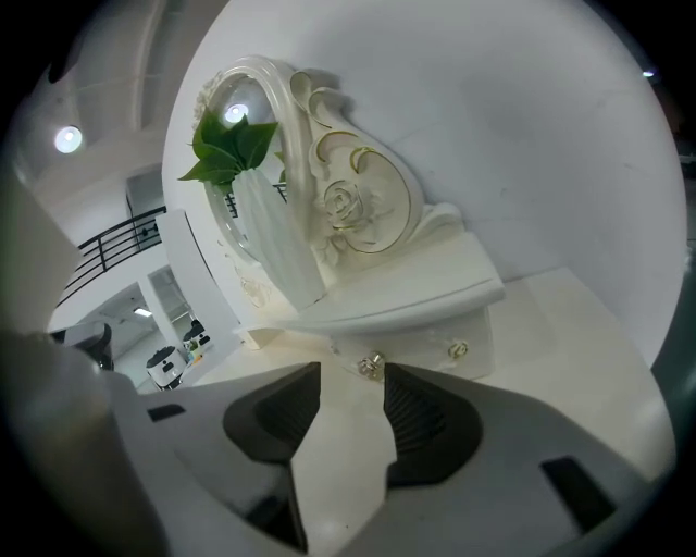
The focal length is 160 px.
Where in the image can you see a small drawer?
(430, 351)

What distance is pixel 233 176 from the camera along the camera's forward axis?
18.6cm

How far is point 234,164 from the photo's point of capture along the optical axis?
172 millimetres

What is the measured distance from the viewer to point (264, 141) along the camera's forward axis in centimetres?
19.2

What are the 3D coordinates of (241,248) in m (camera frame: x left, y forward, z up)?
(0.361, 0.483, 0.107)

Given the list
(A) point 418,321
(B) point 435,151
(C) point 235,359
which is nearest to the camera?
(A) point 418,321

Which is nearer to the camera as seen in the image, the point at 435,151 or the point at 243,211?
the point at 435,151

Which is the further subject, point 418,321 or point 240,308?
point 240,308

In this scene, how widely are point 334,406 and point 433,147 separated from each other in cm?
34.1

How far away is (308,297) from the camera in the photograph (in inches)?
8.71

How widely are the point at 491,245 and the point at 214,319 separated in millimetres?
1505

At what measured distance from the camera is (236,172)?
0.591 ft

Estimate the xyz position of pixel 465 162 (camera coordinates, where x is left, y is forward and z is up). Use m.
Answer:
(-0.131, 0.140, 0.134)

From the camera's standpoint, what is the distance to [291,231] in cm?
20.2

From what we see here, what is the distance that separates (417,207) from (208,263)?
4.660 feet

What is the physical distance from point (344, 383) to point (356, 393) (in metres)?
0.030

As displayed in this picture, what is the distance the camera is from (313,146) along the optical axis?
192 mm

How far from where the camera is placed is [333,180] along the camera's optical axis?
20.8cm
